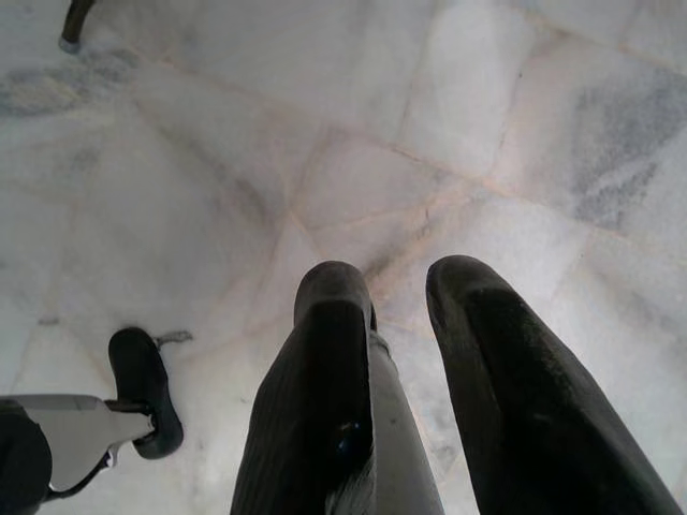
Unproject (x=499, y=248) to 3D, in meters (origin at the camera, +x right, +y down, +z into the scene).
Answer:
(0.231, -0.006, 0.642)

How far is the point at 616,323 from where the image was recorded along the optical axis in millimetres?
637

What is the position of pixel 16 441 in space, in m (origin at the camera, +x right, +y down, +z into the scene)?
(-0.252, 0.146, 0.331)

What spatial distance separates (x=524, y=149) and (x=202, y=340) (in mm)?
562

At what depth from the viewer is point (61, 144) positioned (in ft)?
2.18

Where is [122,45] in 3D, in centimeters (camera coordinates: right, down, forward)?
(-34.2, -32.0, 66.3)

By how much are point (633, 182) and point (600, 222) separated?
0.251ft

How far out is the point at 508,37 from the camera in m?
0.64

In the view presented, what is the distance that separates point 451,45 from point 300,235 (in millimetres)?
365

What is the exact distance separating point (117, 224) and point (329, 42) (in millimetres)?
426

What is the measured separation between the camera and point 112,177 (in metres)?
0.66

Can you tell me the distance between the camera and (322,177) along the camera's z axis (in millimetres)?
651

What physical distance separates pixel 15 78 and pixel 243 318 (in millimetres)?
517

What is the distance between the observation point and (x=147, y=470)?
2.154 ft

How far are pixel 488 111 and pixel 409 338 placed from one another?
1.182ft

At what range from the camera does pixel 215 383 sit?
0.65m

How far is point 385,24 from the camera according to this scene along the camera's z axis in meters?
0.65

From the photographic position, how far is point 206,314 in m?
0.65
